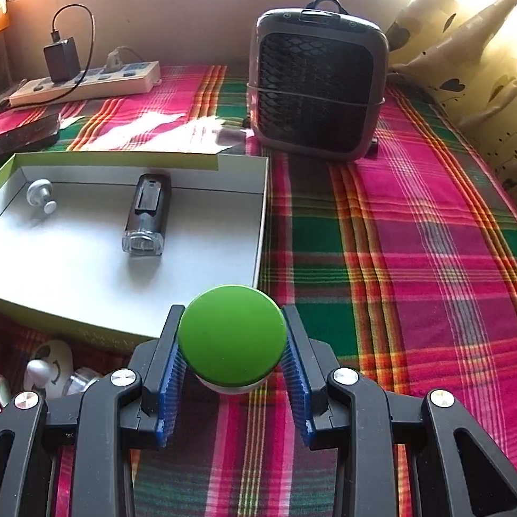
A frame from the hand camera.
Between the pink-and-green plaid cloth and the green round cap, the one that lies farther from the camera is the pink-and-green plaid cloth.
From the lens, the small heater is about 9 inches away.
